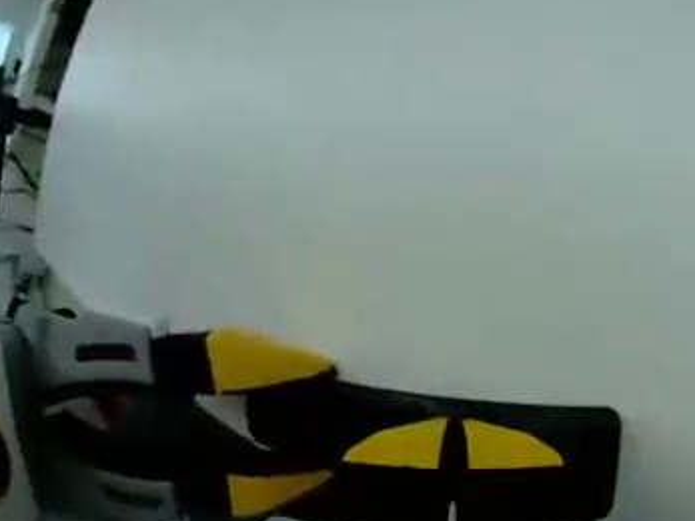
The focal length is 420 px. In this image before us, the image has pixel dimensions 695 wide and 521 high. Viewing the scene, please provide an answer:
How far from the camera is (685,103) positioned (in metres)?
0.095

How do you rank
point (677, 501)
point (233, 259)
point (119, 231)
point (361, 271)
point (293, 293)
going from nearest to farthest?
1. point (677, 501)
2. point (361, 271)
3. point (293, 293)
4. point (233, 259)
5. point (119, 231)

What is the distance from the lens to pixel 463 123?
0.144 m

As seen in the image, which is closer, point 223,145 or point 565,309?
point 565,309

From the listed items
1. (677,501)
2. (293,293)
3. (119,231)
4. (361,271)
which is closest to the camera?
(677,501)

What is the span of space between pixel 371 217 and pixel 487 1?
10.0cm

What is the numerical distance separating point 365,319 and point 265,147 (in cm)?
10.3

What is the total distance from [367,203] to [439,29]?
3.06 inches

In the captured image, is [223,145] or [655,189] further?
[223,145]

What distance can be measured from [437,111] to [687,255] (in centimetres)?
10.4

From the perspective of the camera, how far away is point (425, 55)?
6.07 inches

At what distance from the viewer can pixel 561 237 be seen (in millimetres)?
122

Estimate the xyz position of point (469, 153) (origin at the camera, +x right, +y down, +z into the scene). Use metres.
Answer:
(0.043, -0.038, 0.143)

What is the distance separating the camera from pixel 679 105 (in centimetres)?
9.6

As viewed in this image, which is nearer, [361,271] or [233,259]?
[361,271]

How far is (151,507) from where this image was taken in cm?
11.9

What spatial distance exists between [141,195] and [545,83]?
29.4cm

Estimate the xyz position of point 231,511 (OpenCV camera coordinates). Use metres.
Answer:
(-0.044, 0.085, 0.123)

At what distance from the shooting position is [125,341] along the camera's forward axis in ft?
0.401

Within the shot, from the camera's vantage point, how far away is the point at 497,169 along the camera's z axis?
5.35 inches

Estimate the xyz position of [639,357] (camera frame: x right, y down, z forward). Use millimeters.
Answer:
(88, 33, 106)

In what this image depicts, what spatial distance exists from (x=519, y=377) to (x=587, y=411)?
0.088ft

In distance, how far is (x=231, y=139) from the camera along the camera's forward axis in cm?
22.9
